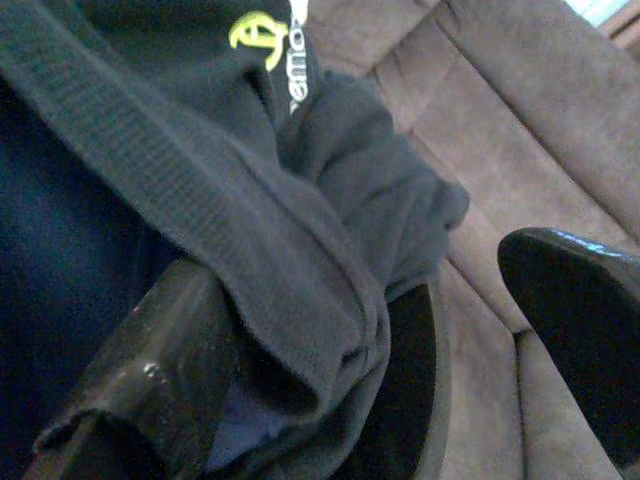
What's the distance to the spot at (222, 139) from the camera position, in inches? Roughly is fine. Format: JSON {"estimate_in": 4}
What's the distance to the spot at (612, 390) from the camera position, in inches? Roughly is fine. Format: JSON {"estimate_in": 3}
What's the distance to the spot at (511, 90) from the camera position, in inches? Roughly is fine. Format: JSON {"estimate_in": 31}
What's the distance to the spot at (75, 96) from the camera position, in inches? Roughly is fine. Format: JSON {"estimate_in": 3}
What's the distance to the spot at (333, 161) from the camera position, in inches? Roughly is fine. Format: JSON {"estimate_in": 8}
